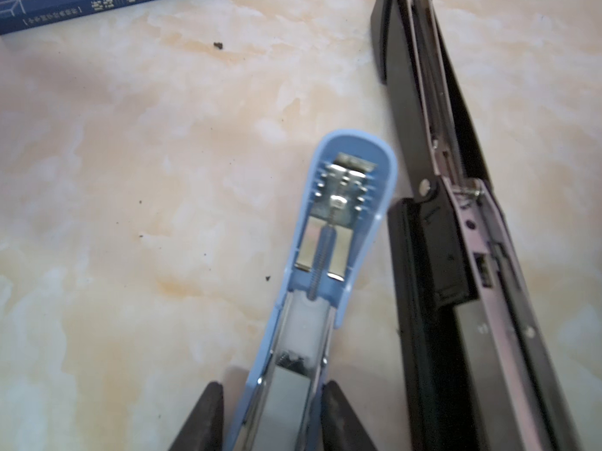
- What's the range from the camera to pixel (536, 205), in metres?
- about 0.154 metres
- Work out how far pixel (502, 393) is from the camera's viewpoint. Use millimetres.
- about 84 millimetres
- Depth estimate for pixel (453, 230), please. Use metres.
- about 0.105 metres
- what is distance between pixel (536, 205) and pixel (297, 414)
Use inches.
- about 5.8 inches
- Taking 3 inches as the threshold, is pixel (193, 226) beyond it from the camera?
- yep
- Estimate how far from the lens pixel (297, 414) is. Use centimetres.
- about 8.4 centimetres
